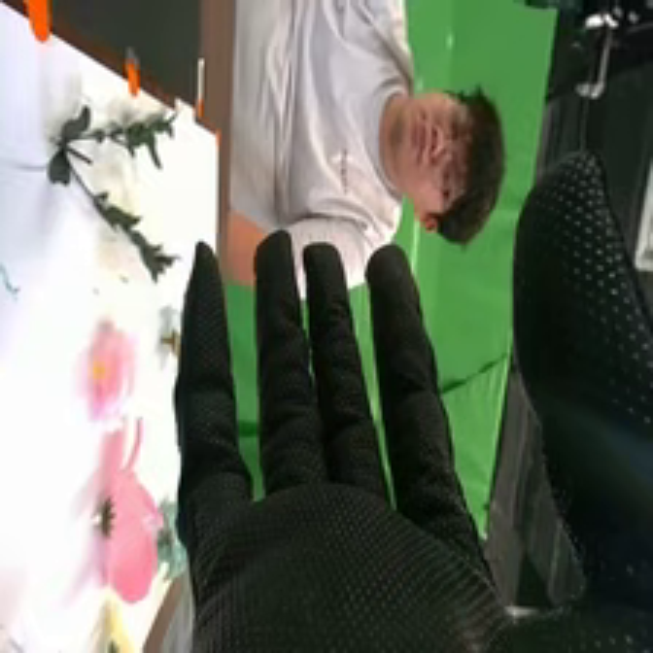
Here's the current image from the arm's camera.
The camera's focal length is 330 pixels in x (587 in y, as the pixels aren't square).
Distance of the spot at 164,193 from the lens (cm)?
about 30.8cm
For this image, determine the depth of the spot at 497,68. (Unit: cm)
about 143.7cm
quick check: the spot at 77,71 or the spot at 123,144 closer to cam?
the spot at 77,71
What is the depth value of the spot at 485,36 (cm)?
about 141.7cm
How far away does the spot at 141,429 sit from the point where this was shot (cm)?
about 28.8cm
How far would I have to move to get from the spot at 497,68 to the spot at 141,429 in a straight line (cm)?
about 161.3cm
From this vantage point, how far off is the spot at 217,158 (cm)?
about 44.2cm
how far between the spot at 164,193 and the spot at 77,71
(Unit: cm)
about 11.2cm
